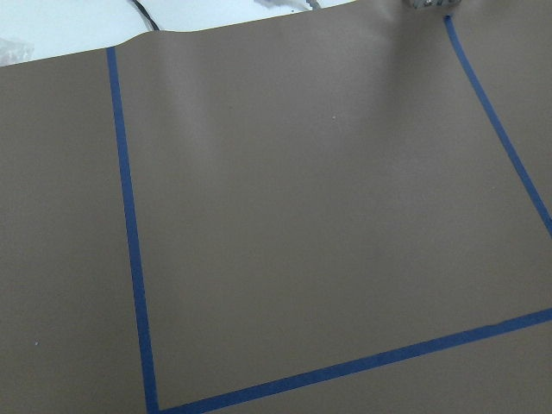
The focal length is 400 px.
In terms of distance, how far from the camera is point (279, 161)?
0.418m

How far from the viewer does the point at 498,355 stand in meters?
0.351

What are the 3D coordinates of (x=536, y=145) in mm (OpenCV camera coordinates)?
(279, -68, 426)

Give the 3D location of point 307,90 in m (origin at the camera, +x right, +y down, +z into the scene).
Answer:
(0.035, -0.132, 0.450)

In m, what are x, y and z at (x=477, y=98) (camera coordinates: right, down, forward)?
(0.225, -0.123, 0.447)

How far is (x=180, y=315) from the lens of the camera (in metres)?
0.362

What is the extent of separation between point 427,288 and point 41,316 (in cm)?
35.3

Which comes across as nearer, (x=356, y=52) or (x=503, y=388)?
(x=503, y=388)

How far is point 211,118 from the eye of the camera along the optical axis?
43.6 cm

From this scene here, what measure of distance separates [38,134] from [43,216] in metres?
0.095

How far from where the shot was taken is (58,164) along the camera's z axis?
1.364ft

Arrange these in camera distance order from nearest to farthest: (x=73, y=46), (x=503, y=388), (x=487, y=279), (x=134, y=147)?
(x=503, y=388)
(x=487, y=279)
(x=134, y=147)
(x=73, y=46)

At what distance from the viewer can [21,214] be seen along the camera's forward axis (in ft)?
1.298

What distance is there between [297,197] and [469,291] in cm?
18.4

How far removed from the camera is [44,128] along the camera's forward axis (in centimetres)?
43.1

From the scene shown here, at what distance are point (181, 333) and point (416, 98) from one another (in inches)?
13.67

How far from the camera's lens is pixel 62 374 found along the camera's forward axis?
1.126 feet

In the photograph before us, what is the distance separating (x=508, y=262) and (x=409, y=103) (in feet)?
0.636

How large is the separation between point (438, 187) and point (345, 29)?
0.730ft

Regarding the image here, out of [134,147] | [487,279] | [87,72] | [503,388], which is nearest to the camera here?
[503,388]

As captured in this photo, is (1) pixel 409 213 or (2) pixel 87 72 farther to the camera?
(2) pixel 87 72

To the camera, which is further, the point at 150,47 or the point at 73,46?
the point at 73,46

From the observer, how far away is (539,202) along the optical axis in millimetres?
403
